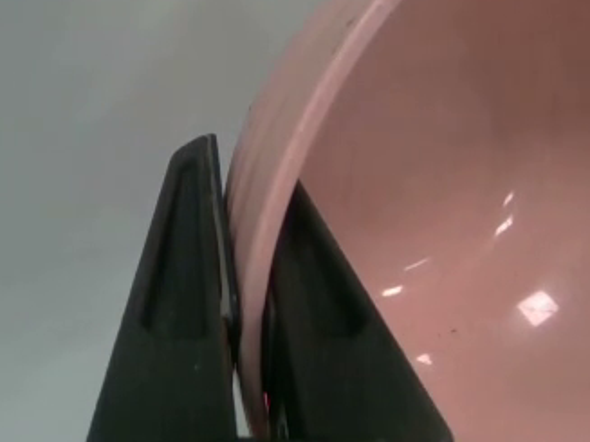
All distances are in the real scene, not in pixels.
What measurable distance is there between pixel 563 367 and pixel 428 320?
3.7 centimetres

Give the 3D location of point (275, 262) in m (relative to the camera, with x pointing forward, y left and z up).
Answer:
(0.089, 0.003, -0.006)

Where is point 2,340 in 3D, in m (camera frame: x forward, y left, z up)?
(0.231, 0.122, -0.051)

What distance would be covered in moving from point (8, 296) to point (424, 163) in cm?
16.0

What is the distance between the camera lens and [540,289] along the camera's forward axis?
17.4cm

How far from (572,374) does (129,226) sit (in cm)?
15.3

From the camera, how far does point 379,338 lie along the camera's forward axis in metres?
0.079

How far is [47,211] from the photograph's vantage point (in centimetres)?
19.5

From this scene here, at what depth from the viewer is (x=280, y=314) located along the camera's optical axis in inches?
3.22

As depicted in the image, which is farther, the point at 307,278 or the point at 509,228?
the point at 509,228

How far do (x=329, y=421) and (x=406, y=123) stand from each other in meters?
0.096

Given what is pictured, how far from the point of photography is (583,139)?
167 millimetres

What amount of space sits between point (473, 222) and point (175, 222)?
0.336ft

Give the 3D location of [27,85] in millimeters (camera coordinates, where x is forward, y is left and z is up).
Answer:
(156, 76, 39)

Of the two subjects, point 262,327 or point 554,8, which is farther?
point 554,8

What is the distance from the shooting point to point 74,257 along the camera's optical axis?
22.1cm

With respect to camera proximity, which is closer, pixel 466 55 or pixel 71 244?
pixel 466 55

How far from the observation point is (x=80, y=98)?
0.170 meters

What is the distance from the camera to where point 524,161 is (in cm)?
16.8

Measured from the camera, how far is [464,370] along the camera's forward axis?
16.7cm

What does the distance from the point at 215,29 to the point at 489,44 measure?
82 mm

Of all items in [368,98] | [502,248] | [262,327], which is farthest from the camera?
[502,248]

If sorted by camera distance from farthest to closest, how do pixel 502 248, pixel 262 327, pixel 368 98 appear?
1. pixel 502 248
2. pixel 368 98
3. pixel 262 327
